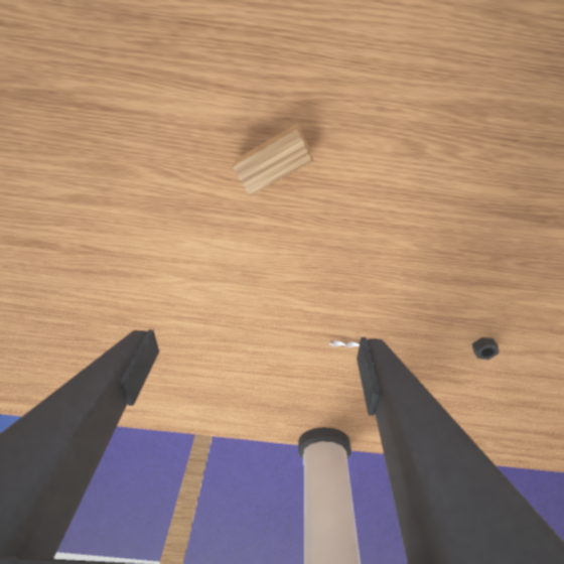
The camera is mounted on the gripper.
Is the block at pixel (273, 160) farther from the camera than the nut at pixel (485, 348), or is it the other way around?
the nut

What's the depth to the spot at pixel (29, 125)?
~29.5 centimeters

which one is more distant the spot at pixel (478, 184) or the spot at pixel (340, 20)
the spot at pixel (478, 184)

delta depth the spot at pixel (509, 439) vs the spot at pixel (467, 4)?
~30.0 centimeters

